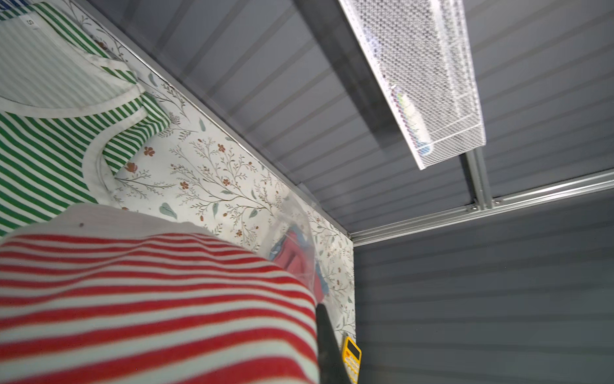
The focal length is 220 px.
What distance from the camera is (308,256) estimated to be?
0.608 metres

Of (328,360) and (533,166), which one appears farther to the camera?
(533,166)

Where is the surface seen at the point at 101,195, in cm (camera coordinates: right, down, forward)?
(-25.5, 0.5, 27.5)

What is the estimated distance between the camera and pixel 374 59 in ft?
0.953

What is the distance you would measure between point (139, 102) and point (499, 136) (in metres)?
0.715

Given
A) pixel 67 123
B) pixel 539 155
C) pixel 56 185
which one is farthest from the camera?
pixel 539 155

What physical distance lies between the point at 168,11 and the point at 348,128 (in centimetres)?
40.3

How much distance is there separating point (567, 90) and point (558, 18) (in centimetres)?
14.7

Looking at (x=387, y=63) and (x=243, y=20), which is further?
(x=243, y=20)

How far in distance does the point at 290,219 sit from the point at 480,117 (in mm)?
445

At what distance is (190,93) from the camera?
473 millimetres

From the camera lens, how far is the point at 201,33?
406 millimetres

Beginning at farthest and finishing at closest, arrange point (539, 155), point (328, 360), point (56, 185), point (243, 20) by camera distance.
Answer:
1. point (539, 155)
2. point (243, 20)
3. point (56, 185)
4. point (328, 360)

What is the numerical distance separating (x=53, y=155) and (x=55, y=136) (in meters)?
0.023

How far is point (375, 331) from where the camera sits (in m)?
0.711

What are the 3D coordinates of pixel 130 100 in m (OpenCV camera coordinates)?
(-0.259, -0.127, 0.326)

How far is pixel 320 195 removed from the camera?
2.463 feet

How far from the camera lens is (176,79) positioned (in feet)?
1.574

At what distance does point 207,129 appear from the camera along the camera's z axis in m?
0.479

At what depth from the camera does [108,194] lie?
28.2 centimetres

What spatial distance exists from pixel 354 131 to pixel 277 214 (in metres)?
0.274

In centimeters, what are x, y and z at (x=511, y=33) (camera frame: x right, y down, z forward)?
(33.4, -24.1, 35.5)

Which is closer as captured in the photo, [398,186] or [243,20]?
[243,20]
